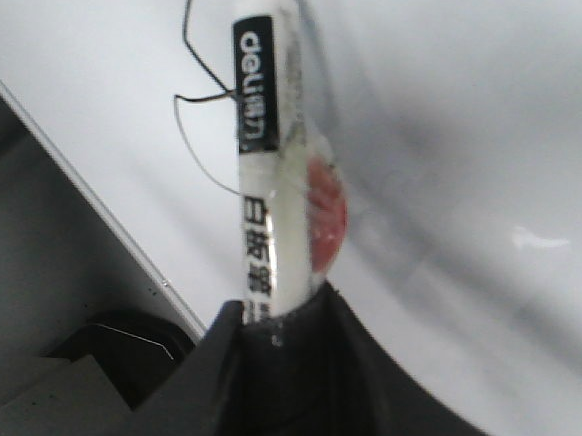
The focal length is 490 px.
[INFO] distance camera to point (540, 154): 4.2 inches.
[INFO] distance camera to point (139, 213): 11.8 inches.
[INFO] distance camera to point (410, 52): 4.4 inches.
